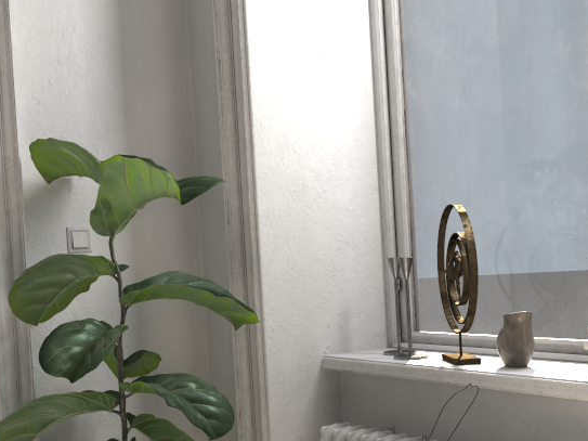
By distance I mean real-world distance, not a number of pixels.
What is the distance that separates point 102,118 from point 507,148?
1.22 meters

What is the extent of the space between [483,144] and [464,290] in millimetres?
489

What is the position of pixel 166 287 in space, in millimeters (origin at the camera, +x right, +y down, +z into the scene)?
(-349, 183, 2605)

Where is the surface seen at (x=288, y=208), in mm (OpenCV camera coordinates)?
(-18, -35, 2934)

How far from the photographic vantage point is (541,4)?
8.64 feet

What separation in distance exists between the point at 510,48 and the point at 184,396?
1.29 meters

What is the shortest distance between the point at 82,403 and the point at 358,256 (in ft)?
3.29

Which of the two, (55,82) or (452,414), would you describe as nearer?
(452,414)

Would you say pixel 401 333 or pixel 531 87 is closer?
pixel 531 87

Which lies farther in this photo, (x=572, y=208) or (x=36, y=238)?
(x=36, y=238)

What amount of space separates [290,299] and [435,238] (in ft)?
1.57

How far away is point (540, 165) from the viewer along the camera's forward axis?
2641mm

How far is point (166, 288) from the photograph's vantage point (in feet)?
8.56

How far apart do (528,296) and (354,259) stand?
1.93ft

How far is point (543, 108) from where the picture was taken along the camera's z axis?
8.64ft

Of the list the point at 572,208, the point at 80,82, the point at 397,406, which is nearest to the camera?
the point at 572,208

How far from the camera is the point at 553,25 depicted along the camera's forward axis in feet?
8.53

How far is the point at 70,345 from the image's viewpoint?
94.0 inches

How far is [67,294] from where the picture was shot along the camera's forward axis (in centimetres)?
281

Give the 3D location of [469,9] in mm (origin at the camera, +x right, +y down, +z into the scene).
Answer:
(493, -596, 2850)

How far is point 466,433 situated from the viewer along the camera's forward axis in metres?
2.55

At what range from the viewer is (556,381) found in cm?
221

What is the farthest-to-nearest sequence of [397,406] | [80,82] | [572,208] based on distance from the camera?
[80,82] → [397,406] → [572,208]
